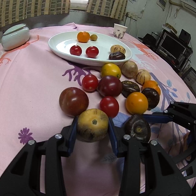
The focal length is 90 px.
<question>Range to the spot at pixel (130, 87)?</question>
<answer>about 6.4 inches</answer>
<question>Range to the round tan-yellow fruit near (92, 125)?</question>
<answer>about 3.9 inches</answer>
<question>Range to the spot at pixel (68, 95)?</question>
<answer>about 4.3 inches</answer>
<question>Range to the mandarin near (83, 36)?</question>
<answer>about 10.3 inches</answer>
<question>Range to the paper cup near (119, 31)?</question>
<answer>about 14.5 inches</answer>
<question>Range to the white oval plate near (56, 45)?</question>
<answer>about 8.7 inches</answer>
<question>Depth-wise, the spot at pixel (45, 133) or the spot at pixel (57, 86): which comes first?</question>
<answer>the spot at pixel (45, 133)</answer>
